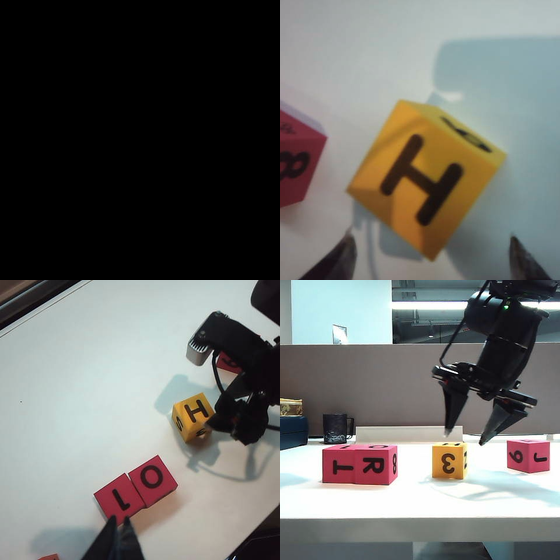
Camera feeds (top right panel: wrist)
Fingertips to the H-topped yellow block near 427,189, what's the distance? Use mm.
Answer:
19 millimetres
